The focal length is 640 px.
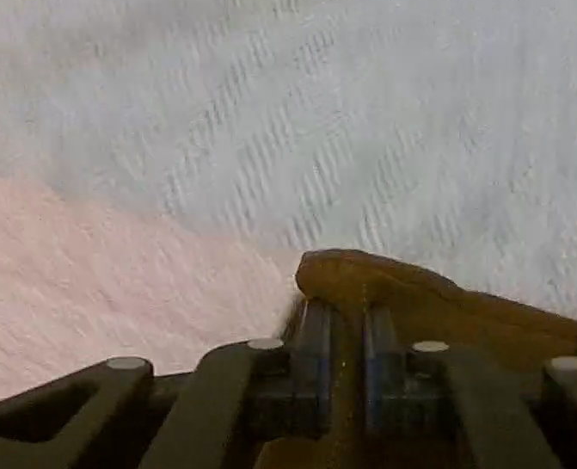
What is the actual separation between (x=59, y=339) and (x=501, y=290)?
134 millimetres

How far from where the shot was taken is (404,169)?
8.20 inches

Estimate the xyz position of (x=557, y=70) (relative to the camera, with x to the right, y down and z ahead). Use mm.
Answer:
(105, -64, 230)

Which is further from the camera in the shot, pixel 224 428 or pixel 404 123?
pixel 404 123

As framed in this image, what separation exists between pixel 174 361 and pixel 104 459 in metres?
0.104

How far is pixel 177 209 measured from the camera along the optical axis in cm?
20.2

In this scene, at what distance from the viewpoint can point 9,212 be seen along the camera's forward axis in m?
0.200

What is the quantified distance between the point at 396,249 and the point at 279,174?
0.045 metres

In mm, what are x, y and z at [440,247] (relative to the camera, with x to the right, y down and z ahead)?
(47, 4, 196)

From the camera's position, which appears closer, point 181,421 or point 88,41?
point 181,421

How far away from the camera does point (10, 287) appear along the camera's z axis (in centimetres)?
18.8

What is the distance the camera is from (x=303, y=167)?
20.8cm

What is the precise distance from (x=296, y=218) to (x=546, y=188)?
0.086 meters

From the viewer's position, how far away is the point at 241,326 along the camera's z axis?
0.607 ft

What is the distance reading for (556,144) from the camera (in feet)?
0.701

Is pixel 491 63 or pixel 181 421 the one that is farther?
pixel 491 63

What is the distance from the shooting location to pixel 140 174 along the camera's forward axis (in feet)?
0.678

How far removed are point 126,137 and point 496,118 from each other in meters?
0.131

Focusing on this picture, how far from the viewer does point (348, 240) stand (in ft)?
0.647

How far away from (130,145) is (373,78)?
0.090 meters

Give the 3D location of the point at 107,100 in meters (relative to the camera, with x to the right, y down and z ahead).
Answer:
(-0.065, -0.046, 0.219)
